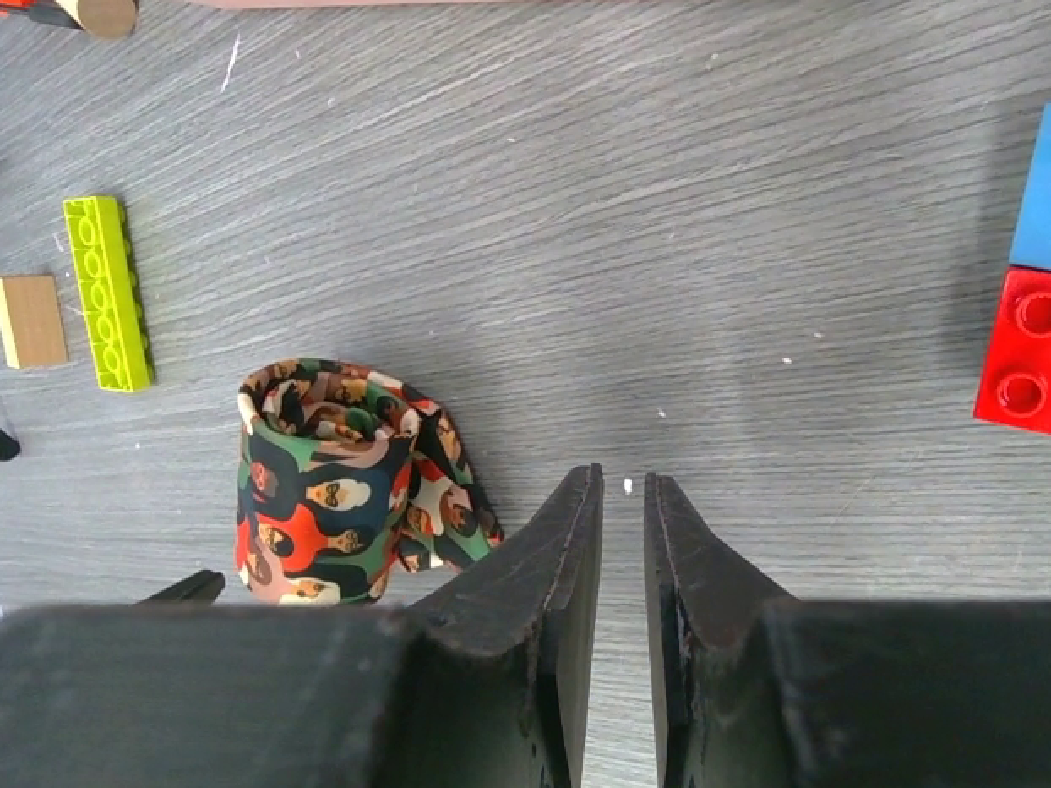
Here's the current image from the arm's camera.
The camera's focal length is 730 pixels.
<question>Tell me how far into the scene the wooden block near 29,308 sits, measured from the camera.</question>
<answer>40.1 cm.</answer>
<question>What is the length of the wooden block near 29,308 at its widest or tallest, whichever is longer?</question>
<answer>4.9 cm.</answer>
